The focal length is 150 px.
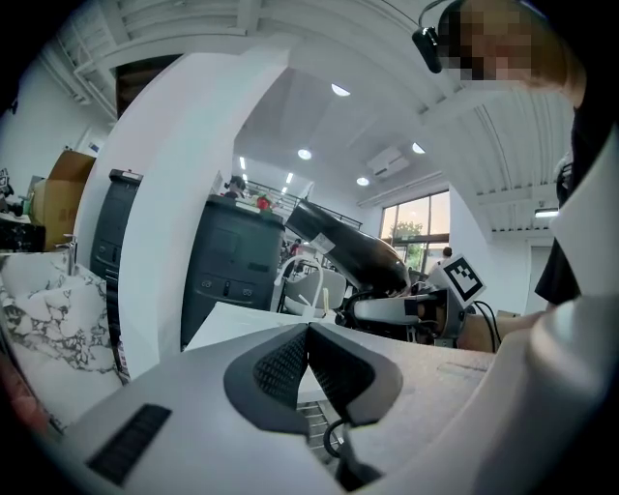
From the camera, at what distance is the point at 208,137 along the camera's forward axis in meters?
0.456

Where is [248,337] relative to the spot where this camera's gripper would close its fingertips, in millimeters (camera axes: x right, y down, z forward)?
(-47, 4, -29)

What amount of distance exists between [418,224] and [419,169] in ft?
6.670

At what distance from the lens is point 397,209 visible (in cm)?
582.6

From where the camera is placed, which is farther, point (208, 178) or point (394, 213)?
point (394, 213)

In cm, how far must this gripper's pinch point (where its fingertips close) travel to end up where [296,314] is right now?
106.4

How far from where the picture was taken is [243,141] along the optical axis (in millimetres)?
4857

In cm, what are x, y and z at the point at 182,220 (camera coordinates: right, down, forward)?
(-53.4, -11.5, 49.8)

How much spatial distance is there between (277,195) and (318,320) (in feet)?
21.487

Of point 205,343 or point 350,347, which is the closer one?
point 350,347

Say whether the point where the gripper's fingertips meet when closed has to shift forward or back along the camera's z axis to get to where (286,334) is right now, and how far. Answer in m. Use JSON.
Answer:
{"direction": "back", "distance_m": 0.021}

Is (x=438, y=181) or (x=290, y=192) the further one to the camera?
(x=290, y=192)

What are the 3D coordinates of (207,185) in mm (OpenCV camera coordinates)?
(-507, -315, 612)

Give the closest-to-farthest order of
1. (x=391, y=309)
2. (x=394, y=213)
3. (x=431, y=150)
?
(x=391, y=309)
(x=431, y=150)
(x=394, y=213)

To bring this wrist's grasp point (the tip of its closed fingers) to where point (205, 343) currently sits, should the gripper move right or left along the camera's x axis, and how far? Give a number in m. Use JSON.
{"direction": "left", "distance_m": 0.329}

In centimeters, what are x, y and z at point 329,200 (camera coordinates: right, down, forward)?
(94.3, -224.3, 667.6)

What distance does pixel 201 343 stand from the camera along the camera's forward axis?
341mm

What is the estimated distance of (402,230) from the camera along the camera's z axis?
214.06 inches

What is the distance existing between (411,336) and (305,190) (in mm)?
7303

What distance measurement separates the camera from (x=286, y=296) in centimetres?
108.7

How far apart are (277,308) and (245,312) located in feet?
2.121

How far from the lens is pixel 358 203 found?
6833 mm

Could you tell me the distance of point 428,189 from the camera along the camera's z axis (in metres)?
4.313

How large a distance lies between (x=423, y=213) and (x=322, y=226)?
246.97 inches

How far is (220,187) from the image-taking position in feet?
7.747

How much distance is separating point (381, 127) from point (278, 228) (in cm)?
496.3

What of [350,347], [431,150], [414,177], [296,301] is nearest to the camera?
[350,347]
